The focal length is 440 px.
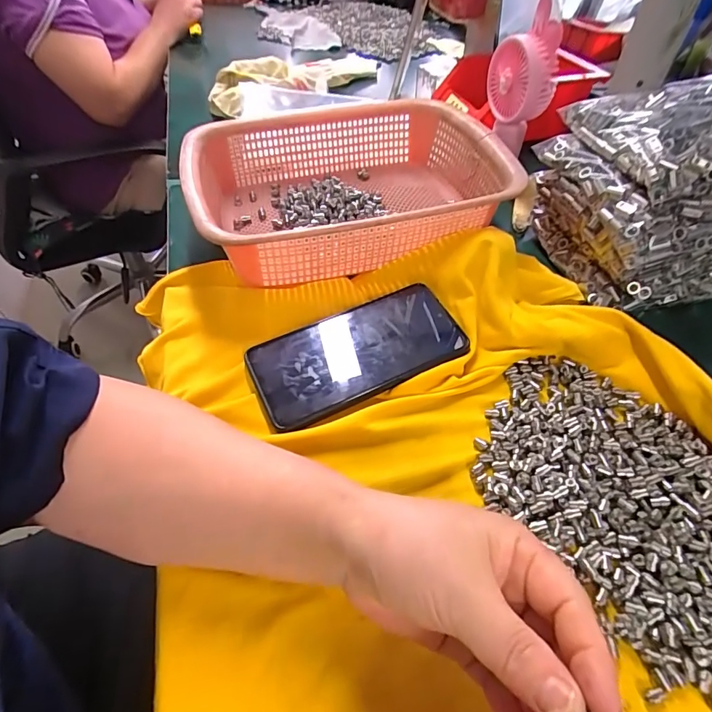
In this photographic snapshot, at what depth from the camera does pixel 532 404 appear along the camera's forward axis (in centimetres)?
32.4

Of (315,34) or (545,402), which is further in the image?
(315,34)

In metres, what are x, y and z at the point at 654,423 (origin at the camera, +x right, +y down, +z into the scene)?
(0.211, 0.047, 0.313)

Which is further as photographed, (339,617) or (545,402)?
(545,402)

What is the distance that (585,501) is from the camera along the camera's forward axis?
0.897ft

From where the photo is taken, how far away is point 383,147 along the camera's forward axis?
520mm

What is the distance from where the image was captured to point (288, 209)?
459 millimetres

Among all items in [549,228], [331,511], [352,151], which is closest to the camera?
[331,511]

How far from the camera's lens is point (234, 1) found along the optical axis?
116.1 centimetres

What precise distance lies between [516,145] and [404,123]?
0.424 feet

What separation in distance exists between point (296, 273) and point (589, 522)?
28.3cm

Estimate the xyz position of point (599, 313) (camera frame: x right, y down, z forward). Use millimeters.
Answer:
(190, -33, 345)

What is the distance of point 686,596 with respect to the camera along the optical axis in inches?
9.44

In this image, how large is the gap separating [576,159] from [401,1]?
1099 millimetres

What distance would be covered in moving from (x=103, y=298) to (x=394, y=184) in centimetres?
118.0

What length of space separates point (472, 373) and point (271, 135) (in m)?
0.336

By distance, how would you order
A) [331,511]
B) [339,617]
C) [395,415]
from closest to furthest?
[331,511] < [339,617] < [395,415]

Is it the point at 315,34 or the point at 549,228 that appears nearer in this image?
the point at 549,228

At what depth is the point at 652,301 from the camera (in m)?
0.384

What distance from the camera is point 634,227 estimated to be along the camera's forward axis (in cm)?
31.6

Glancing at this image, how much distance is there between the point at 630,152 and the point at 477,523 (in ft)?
1.007

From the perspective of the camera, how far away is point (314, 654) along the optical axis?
8.89 inches

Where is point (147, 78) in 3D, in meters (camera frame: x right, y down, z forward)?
(-0.400, -0.533, 0.848)
